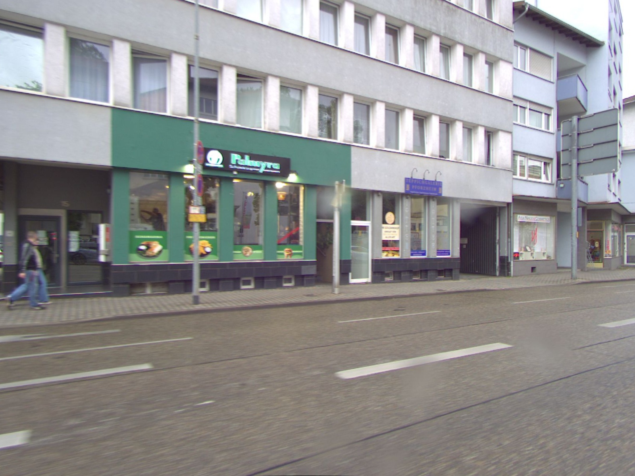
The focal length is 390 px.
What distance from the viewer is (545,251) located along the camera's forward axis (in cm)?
2265

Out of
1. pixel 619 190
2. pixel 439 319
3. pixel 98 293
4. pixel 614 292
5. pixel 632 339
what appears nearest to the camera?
pixel 632 339

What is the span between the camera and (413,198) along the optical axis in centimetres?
2003

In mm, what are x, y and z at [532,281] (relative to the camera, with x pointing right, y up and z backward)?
(9605, -1882, -17697)

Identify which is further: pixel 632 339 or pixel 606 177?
pixel 606 177

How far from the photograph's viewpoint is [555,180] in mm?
22460

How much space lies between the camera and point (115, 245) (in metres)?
10.8

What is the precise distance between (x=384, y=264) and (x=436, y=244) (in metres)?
4.14

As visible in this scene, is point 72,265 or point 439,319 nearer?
point 439,319

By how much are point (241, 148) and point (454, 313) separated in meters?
7.96

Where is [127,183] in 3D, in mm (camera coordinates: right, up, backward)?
(-5560, 1541, -11317)

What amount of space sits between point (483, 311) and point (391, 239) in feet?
29.6

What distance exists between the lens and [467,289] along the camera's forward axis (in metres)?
14.4

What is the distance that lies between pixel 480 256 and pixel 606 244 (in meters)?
18.3

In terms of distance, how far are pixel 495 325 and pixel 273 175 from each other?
8310 millimetres

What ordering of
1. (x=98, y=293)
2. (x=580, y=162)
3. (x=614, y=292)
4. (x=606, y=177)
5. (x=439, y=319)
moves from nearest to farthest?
(x=439, y=319)
(x=98, y=293)
(x=614, y=292)
(x=580, y=162)
(x=606, y=177)

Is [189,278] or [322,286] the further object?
[322,286]

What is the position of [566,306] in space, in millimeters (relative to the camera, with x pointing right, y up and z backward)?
(6095, -1616, -9709)

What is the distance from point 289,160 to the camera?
13.4 metres

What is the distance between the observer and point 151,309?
359 inches

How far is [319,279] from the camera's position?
16.0 m

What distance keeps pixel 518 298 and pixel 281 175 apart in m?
8.27

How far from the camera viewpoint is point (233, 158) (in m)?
12.2
